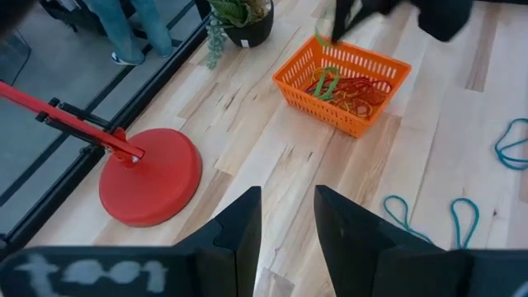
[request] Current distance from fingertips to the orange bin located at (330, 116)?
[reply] 27.1 cm
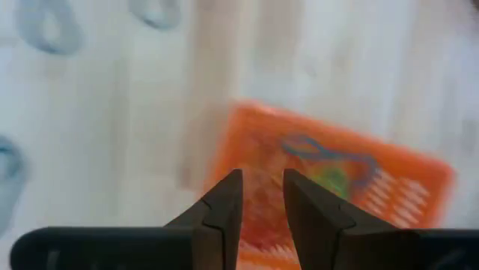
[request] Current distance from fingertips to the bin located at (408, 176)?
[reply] 13.7 cm
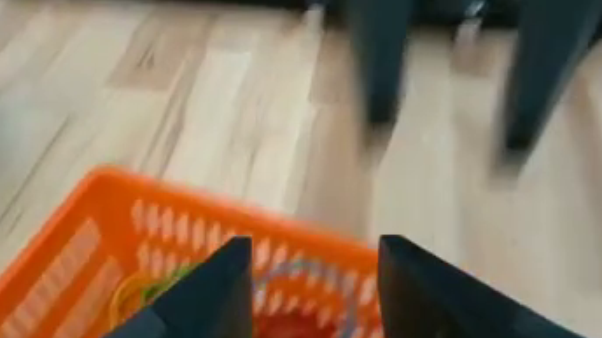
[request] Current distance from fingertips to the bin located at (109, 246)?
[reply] 15.4 cm
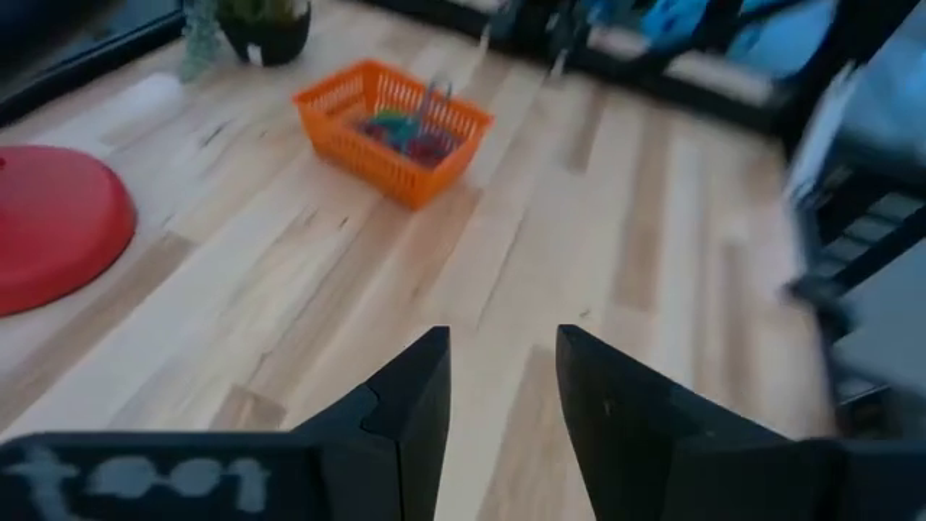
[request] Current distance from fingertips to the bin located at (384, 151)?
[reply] 30.8 cm
